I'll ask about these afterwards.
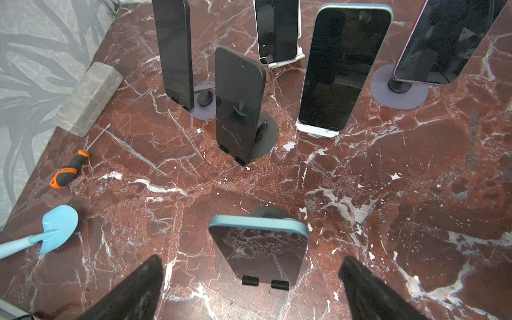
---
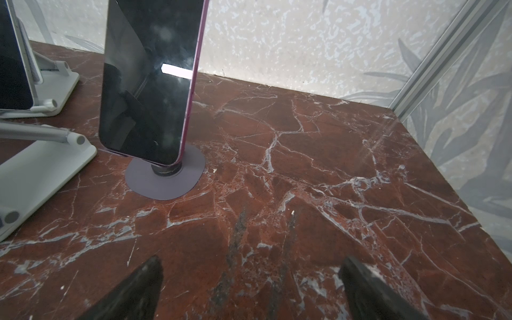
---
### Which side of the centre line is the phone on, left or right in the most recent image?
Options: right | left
left

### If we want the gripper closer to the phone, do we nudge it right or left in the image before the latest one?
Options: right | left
right

